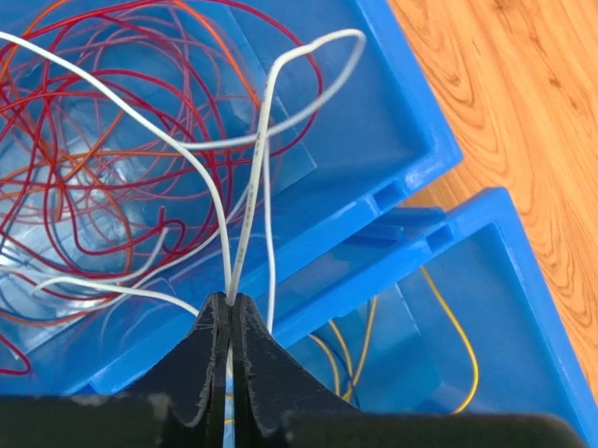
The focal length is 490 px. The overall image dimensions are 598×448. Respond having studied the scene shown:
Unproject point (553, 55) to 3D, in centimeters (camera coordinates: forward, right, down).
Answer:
(36.3, 17.0, -11.3)

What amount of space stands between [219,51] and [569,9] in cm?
24.7

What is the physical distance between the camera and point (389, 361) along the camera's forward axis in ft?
1.067

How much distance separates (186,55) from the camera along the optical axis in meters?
0.273

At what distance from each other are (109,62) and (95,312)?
137mm

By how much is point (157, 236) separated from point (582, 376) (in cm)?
21.8

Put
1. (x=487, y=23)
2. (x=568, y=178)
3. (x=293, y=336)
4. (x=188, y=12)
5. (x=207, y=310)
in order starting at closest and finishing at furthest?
(x=207, y=310) → (x=293, y=336) → (x=188, y=12) → (x=487, y=23) → (x=568, y=178)

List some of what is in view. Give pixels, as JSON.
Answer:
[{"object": "white cable", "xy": [256, 168]}]

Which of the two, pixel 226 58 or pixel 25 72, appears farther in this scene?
pixel 226 58

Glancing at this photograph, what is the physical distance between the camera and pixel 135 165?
265 mm

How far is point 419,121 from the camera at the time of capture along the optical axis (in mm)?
200

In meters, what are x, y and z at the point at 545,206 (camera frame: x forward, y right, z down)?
(0.366, 0.169, -0.011)

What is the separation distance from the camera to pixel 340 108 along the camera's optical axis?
0.795 ft

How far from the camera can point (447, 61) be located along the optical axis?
0.335 meters

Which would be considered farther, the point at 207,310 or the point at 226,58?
the point at 226,58

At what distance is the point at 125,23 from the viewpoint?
251 millimetres

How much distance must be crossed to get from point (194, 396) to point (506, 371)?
23.2 cm

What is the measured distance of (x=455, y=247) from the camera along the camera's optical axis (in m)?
0.247
